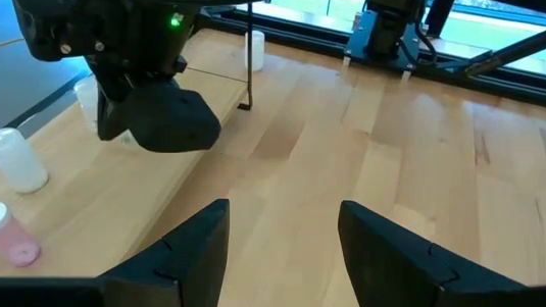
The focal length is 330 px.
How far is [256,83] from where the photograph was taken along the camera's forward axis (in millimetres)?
562

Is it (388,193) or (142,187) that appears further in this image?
(388,193)

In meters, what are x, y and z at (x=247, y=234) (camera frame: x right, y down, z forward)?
(-0.028, 0.088, 0.357)

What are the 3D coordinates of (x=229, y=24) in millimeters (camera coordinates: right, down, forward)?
(-90, -262, 672)

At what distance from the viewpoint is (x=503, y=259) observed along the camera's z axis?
1.175 ft

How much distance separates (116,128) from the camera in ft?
0.931

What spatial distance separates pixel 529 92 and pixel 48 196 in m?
0.710

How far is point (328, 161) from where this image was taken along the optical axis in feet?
1.449

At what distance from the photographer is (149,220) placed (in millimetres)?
310

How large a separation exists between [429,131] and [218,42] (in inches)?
16.17

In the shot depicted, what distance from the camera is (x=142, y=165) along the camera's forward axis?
0.356m

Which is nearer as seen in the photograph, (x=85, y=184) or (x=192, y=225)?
(x=192, y=225)

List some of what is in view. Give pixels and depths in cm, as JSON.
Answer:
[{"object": "white bottle", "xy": [14, 159], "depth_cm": 29.5}]

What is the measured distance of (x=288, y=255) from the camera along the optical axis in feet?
1.124

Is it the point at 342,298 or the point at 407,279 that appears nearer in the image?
the point at 407,279

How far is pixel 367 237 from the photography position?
85mm

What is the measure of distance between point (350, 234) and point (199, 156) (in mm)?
307

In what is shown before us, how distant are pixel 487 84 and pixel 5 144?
0.681 metres
